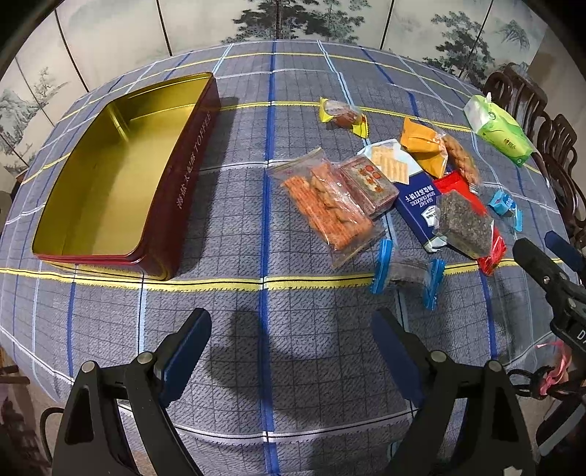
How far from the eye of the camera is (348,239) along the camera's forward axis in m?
0.16

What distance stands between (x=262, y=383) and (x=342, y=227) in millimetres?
121

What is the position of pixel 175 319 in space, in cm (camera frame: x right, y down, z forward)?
(-8.5, 5.2, 14.3)

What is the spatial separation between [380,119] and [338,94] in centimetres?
7.1

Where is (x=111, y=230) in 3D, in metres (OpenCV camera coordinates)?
(-0.180, -0.019, 0.171)

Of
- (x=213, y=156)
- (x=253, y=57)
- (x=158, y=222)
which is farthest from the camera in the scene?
(x=253, y=57)

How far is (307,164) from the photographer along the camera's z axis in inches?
7.53

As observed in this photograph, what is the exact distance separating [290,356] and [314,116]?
0.802ft

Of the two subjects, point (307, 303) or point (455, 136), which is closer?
point (307, 303)

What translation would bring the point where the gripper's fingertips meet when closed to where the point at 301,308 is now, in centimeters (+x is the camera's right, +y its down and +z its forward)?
(0.7, 0.6, 1.9)

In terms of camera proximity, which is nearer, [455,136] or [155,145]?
[155,145]

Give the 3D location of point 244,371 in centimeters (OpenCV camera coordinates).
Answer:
(-3.1, 8.1, 13.1)

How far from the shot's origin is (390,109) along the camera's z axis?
24.9 cm

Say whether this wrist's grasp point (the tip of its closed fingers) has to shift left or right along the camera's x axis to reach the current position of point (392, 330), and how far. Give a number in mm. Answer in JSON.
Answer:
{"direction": "right", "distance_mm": 43}

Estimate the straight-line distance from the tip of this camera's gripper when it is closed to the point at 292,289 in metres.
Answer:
0.03

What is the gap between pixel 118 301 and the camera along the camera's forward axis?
14.5 centimetres

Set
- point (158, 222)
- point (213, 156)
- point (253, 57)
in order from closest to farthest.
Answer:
point (158, 222)
point (213, 156)
point (253, 57)

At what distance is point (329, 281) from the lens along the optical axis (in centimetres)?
15.8

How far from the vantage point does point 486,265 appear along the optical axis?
158 mm

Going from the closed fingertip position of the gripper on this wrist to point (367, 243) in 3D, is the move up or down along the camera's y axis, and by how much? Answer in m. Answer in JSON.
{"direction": "up", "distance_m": 0.039}

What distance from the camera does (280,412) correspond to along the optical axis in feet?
0.40

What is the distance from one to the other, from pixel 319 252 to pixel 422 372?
0.381 feet

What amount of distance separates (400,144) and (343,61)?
0.28m

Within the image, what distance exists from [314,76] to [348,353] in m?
0.36

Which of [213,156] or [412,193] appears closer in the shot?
[412,193]

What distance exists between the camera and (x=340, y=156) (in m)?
0.20

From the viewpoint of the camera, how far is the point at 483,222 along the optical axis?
0.14m
